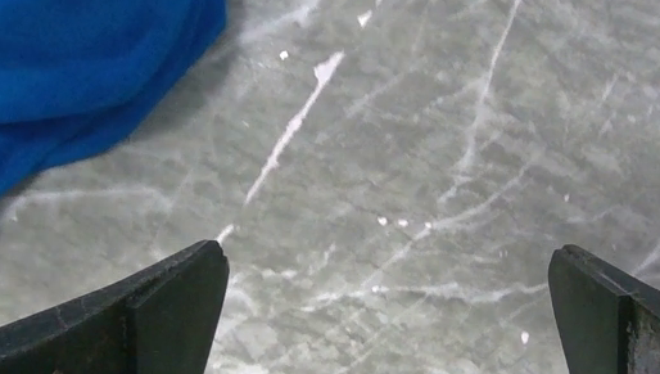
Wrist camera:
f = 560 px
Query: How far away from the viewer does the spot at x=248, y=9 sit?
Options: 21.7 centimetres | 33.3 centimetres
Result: 33.3 centimetres
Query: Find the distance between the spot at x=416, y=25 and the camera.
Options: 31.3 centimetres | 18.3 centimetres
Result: 31.3 centimetres
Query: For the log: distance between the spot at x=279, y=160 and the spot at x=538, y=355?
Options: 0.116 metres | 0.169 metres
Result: 0.169 metres
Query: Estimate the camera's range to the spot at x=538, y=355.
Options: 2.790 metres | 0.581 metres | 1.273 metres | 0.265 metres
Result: 0.265 metres
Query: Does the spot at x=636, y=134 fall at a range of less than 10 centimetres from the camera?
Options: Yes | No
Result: No
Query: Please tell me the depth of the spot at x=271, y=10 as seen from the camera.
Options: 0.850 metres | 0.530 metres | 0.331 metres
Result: 0.331 metres
